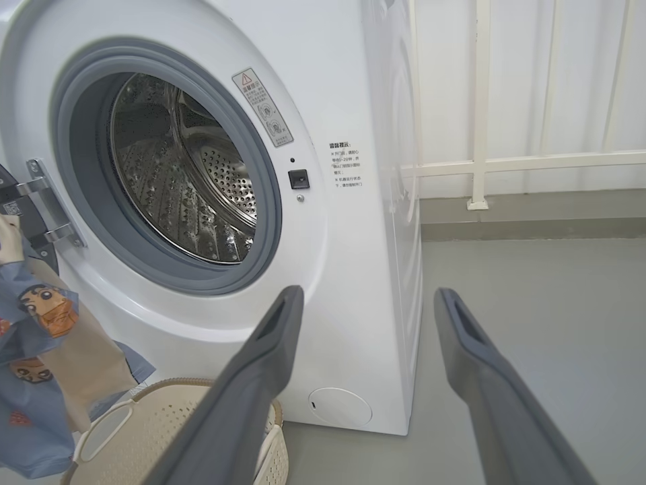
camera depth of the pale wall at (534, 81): 90.4 cm
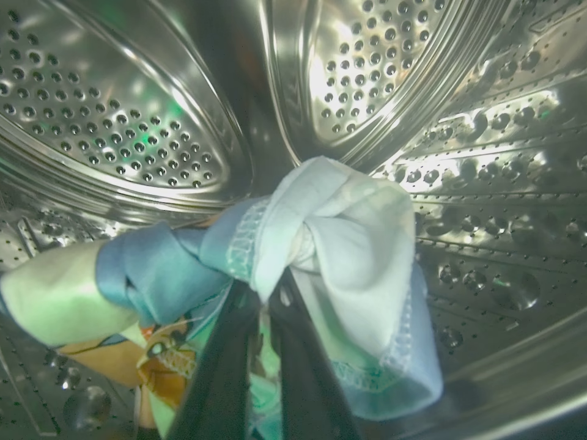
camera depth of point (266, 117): 28.9 cm
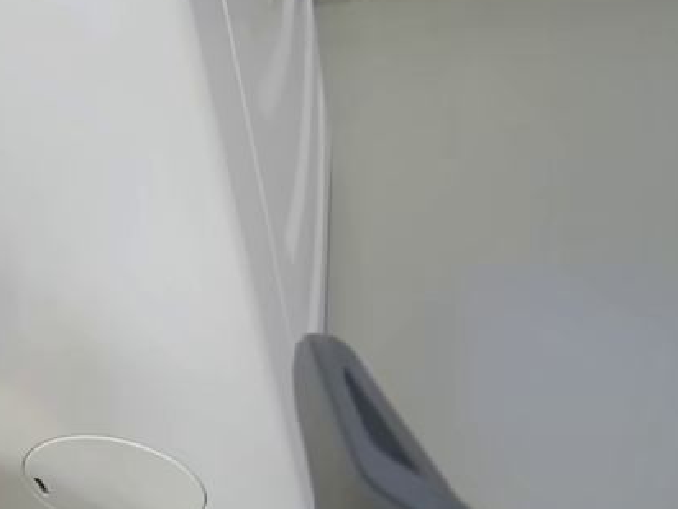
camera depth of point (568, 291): 63.8 cm
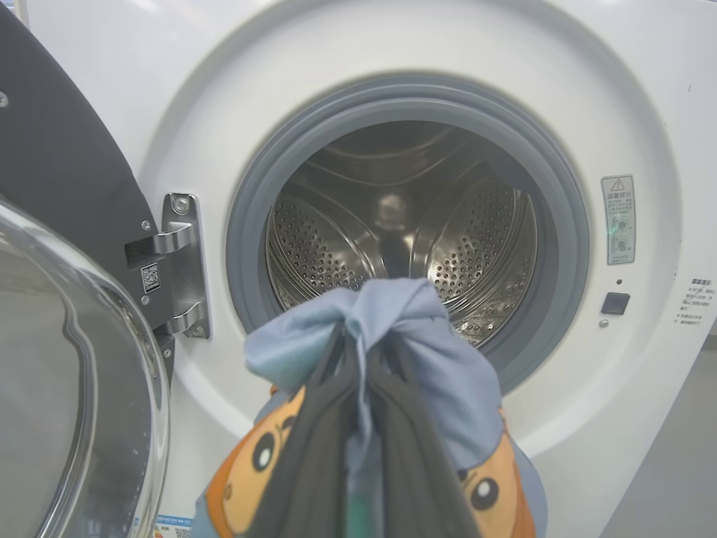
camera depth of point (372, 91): 28.6 cm
